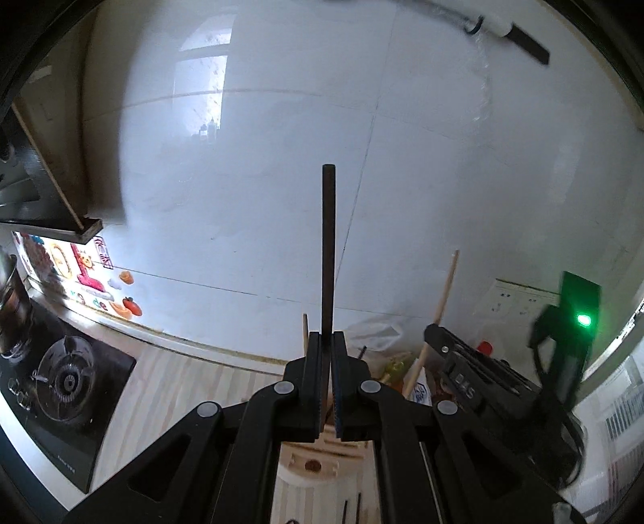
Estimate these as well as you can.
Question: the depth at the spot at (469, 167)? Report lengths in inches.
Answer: About 9.4 inches.

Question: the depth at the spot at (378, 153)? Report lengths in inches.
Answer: About 9.6 inches.

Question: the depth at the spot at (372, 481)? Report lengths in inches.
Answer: About 13.6 inches.

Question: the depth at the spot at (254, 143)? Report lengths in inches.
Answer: About 9.5 inches.

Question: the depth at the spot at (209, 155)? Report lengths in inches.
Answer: About 9.8 inches.

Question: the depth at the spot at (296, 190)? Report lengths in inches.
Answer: About 10.9 inches.

